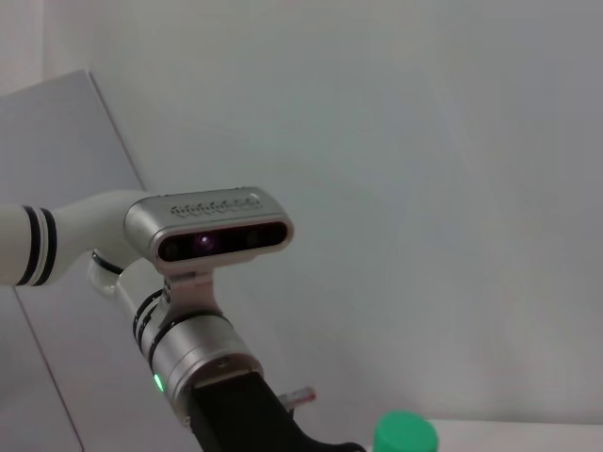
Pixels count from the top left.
- hey which is further back, the point at (479, 16) or the point at (414, 97)
- Probably the point at (414, 97).
- How far off is the point at (373, 415) from the point at (51, 20)? Use inches.
- Approximately 62.7 in.
- For this image, determine the depth of the point at (297, 314). Use inches.
- Estimated at 41.8 in.
- What's nearer the camera in this picture, the point at (476, 88) or the point at (373, 415)?
- Going with the point at (476, 88).
- Depth reading at the point at (113, 174)? Use inches.
- Maybe 61.4 in.
- How far is the point at (479, 16) located from the point at (476, 88)? Use inches.
- roughly 2.7 in
- how far away is the point at (51, 20) from the camera in this shot
Use inches.
- That's 71.6 in.
